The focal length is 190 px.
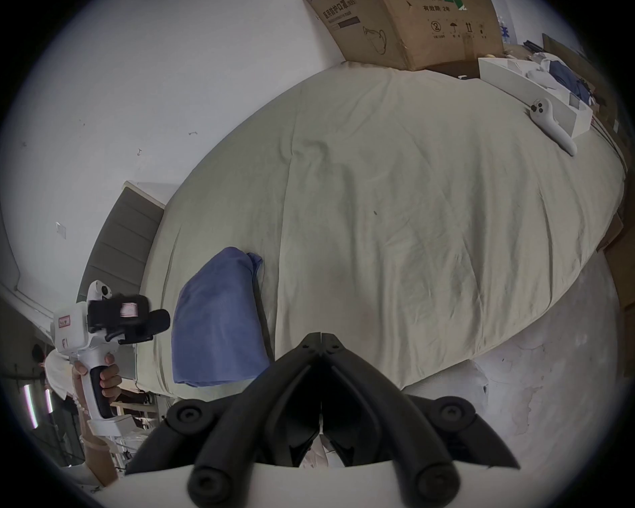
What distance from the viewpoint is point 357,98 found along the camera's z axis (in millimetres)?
360

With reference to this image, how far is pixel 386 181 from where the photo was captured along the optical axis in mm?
225

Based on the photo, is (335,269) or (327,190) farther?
(327,190)

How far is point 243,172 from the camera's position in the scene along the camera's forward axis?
1.472 feet

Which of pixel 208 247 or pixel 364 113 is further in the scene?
pixel 208 247

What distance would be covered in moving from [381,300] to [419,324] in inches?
1.71

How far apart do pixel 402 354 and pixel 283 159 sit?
0.400 metres

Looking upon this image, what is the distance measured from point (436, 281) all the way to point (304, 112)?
21.44 inches

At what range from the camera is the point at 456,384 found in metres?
0.115

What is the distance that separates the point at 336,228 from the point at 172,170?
128.9 cm

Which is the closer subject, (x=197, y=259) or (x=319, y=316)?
(x=319, y=316)

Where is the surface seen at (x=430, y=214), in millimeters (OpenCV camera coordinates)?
(123, -43, 181)

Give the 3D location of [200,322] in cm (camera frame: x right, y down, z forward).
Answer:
(-17.2, 10.0, 23.6)

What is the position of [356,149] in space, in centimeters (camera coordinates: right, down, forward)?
(6.3, -17.1, 27.8)

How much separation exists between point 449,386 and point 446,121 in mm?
363

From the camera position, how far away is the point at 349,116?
1.099 ft

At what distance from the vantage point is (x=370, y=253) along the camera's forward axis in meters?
0.198

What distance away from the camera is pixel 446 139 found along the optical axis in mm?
204

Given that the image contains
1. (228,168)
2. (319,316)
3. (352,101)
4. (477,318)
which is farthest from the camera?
(228,168)

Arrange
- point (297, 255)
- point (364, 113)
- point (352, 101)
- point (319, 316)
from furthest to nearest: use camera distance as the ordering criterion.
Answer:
point (352, 101)
point (364, 113)
point (297, 255)
point (319, 316)

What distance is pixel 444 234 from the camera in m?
0.166

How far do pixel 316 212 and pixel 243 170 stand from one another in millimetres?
324

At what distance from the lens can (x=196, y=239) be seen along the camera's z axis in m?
0.437
